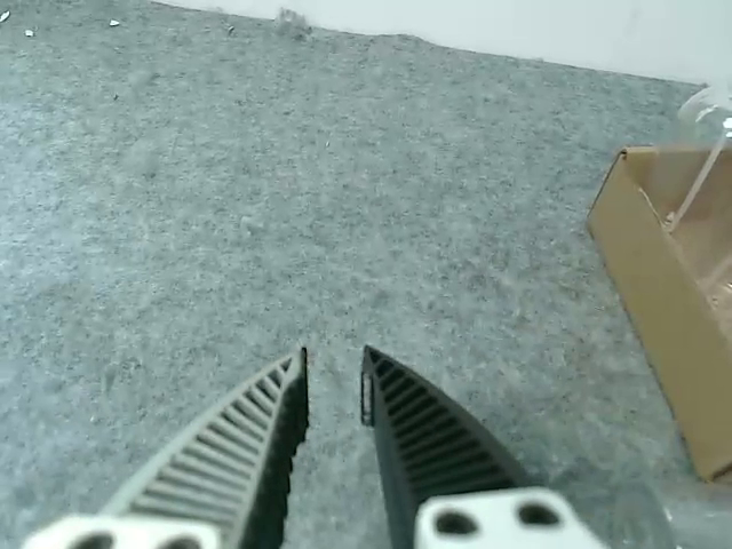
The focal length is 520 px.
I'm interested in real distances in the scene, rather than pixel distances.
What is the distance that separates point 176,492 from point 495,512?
5.1 cm

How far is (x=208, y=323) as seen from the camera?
27.2 centimetres

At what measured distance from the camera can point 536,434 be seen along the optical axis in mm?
255

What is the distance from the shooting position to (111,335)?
26.5 cm

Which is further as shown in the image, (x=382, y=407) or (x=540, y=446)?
(x=540, y=446)

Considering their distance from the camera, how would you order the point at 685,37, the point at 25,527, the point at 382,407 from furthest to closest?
the point at 685,37
the point at 25,527
the point at 382,407

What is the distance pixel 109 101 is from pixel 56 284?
173 mm

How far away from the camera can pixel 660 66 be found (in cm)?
46.7

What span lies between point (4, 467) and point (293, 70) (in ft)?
1.11

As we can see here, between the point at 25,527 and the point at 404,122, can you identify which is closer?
the point at 25,527

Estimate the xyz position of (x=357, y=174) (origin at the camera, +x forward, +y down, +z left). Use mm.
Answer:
(349, -71, 6)

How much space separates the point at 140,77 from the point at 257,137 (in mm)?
124

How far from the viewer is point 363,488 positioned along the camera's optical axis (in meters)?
0.23

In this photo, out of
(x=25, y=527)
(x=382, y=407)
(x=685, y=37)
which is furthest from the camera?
(x=685, y=37)

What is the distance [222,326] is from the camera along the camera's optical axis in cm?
27.1

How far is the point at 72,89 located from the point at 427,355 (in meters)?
0.34

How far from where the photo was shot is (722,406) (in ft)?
0.77

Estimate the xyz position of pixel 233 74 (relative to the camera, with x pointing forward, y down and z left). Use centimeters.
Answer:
(41.6, -16.4, 10.6)

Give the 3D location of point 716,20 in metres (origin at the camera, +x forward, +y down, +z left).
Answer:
(0.430, -0.218, -0.295)

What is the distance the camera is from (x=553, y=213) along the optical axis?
33.4 cm

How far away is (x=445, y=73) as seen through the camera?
1.404ft

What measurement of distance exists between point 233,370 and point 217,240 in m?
0.09

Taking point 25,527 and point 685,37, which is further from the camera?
point 685,37
